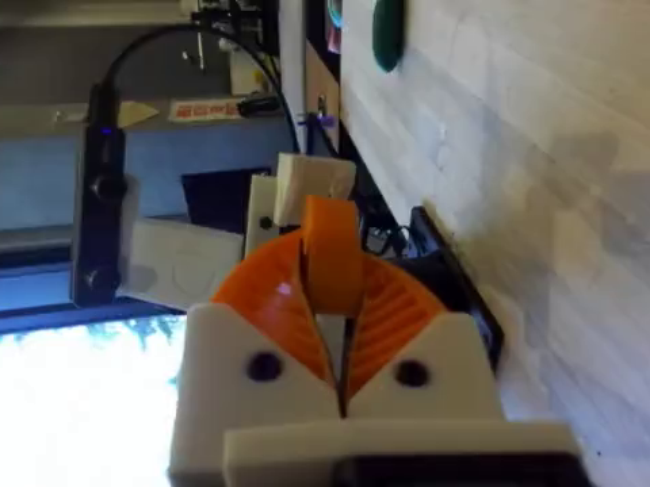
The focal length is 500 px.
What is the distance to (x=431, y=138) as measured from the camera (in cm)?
49.2

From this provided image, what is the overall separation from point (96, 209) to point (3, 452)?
3.041 metres

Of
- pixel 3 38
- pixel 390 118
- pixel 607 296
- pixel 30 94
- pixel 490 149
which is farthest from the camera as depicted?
pixel 3 38

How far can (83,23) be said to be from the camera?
480.2cm

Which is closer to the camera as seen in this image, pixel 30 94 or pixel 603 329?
pixel 603 329

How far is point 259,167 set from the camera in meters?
3.373

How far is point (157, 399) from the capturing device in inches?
116.45

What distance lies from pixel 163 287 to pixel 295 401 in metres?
0.225

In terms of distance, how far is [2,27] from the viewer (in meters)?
4.798

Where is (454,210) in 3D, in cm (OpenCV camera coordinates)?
(12.0, -3.1, 45.8)

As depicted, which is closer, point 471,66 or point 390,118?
point 471,66

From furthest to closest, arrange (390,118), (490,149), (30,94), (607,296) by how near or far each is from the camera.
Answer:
(30,94), (390,118), (490,149), (607,296)

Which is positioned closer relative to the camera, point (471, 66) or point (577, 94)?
point (577, 94)

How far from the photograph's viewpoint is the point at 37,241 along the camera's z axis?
11.741ft

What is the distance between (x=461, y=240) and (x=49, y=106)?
390.9cm

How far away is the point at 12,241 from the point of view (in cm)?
356.3

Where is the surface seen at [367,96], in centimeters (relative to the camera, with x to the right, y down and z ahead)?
(6.2, -21.5, 71.9)

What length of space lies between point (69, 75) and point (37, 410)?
261.6 cm

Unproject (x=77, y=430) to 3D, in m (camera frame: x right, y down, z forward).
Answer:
(-1.372, 1.044, 2.789)

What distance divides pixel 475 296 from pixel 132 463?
275.9 cm

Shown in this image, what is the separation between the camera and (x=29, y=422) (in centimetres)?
281.4

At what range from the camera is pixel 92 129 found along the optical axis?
337mm

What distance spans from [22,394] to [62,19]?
363.3cm
